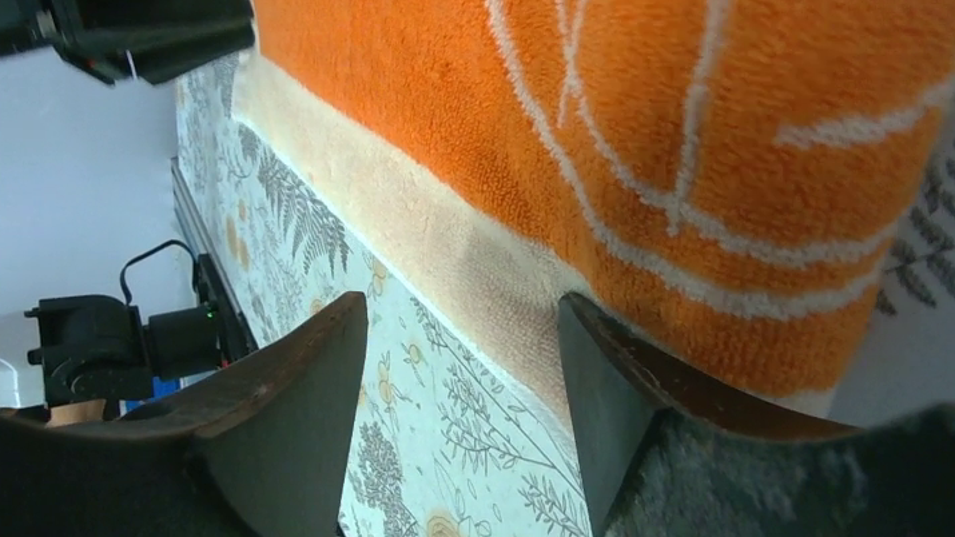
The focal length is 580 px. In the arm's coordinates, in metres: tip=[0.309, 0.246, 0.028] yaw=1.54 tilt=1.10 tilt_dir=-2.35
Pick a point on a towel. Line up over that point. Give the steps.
Towel: at (600, 100)
Where the gripper would land: (535, 284)
Offset right in the image ≈ 0.022 m
Offset up in the image ≈ 0.050 m
Image right, in the arm's axes = (cos(yaw), sin(yaw)) = (cos(1.54), sin(1.54)) = (0.031, 1.000)
Image up, in the arm's axes = (-sin(yaw), cos(yaw)) = (-1.000, 0.031)
Move = offset right * image right + offset up * image up = 0.022 * (0.031, 1.000) + 0.050 * (-1.000, 0.031) = (-0.049, 0.024) m
Goal = tip + move = (0.309, 0.246) + (-0.049, 0.024) = (0.260, 0.270) m
Distance to move = sqrt((-0.049)^2 + 0.024^2) = 0.055 m
Lined up before moving (within 0.02 m)? 0.055 >= 0.02, so no
